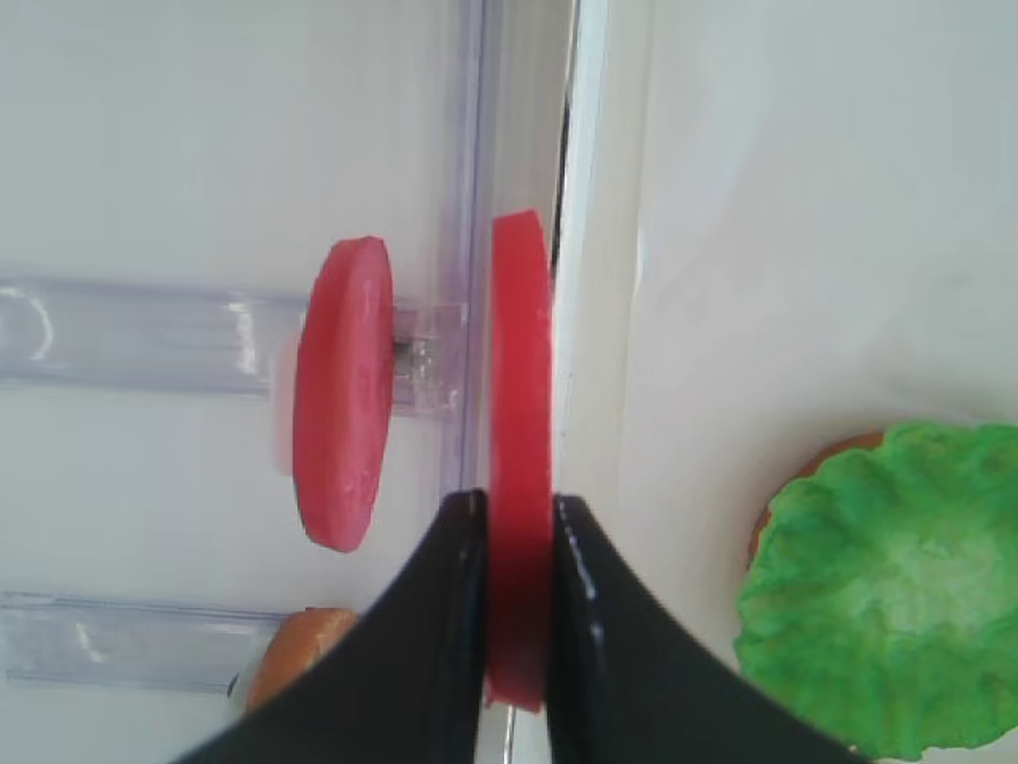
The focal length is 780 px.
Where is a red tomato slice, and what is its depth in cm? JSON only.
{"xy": [344, 354], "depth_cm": 16.6}
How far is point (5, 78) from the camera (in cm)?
22.7
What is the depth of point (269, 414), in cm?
25.6
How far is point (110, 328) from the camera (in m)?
0.25
